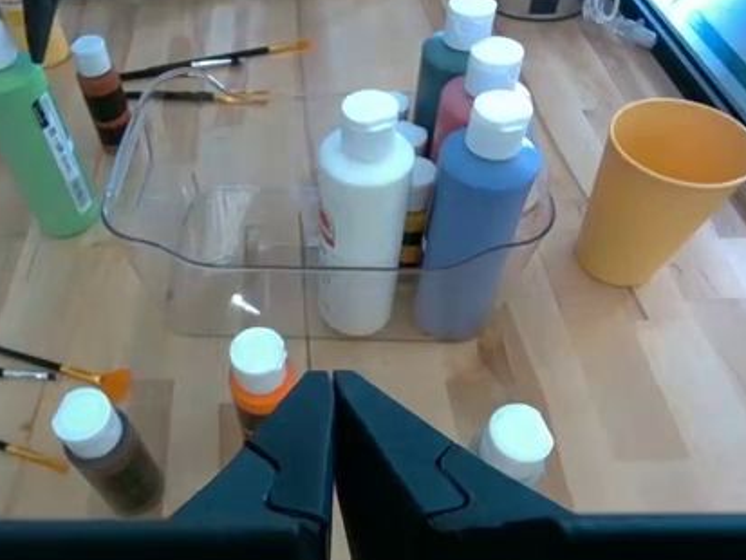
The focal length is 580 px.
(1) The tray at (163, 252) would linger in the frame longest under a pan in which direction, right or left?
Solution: left
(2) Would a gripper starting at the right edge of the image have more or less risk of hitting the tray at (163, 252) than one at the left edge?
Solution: less
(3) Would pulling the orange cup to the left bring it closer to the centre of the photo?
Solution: yes
